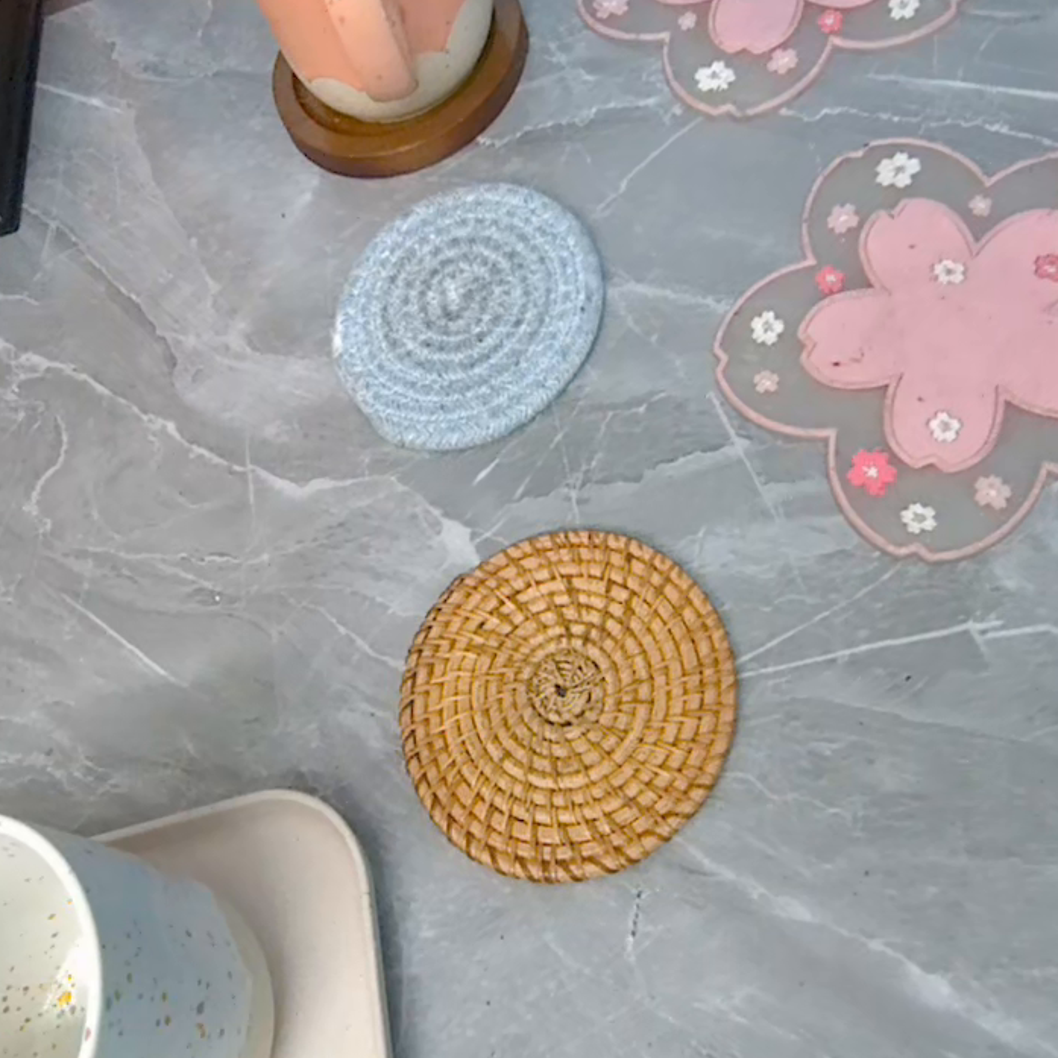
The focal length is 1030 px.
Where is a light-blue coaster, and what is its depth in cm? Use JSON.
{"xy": [468, 318], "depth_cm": 37.8}
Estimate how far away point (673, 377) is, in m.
0.358
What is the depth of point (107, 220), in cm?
44.6
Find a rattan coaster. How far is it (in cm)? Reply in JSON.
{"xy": [568, 703], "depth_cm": 31.9}
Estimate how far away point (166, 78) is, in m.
0.471
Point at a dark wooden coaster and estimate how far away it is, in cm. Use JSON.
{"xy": [416, 137], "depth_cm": 41.0}
